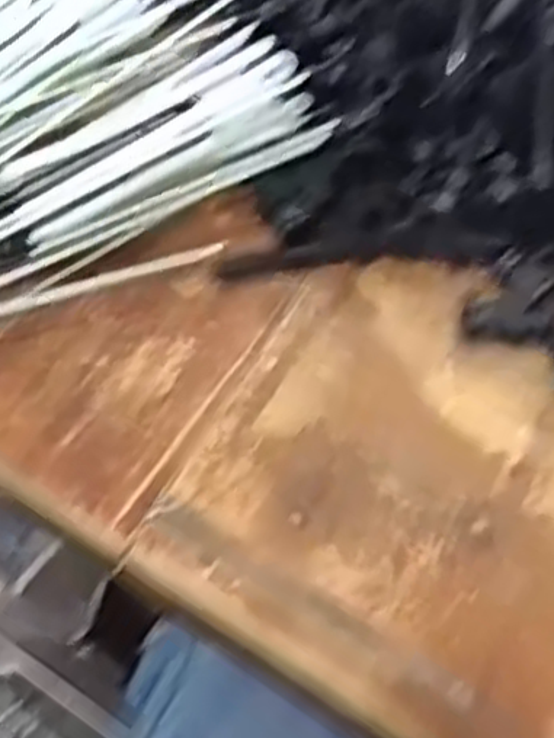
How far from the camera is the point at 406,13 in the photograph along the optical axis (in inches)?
19.31

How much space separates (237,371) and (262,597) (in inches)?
3.91

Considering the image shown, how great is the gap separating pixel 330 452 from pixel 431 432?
0.145ft

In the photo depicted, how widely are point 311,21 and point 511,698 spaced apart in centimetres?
33.2

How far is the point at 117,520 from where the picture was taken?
1.335ft

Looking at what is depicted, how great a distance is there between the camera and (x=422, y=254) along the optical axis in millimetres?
473

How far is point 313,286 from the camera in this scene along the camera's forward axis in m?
0.468

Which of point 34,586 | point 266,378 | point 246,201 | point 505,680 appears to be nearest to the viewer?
point 505,680

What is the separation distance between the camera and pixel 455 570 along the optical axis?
407mm

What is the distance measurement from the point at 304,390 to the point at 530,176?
140 mm

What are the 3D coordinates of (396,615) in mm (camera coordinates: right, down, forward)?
(44, 91, 394)

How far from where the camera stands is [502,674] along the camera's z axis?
38.8 cm

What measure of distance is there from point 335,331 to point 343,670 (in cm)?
14.7

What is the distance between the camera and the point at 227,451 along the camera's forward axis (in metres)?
0.425

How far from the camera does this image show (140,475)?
1.366 feet

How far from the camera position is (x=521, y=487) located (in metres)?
0.426

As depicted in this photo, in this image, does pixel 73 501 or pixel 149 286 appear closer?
pixel 73 501

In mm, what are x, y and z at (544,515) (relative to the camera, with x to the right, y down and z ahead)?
(106, 57, 421)

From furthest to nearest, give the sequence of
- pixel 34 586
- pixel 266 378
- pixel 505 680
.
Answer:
pixel 34 586, pixel 266 378, pixel 505 680

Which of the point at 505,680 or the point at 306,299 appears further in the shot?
the point at 306,299

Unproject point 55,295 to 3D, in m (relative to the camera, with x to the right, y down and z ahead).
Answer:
(-0.104, -0.034, 0.451)

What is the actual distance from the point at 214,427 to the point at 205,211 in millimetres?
118

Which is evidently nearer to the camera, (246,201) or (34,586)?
(246,201)
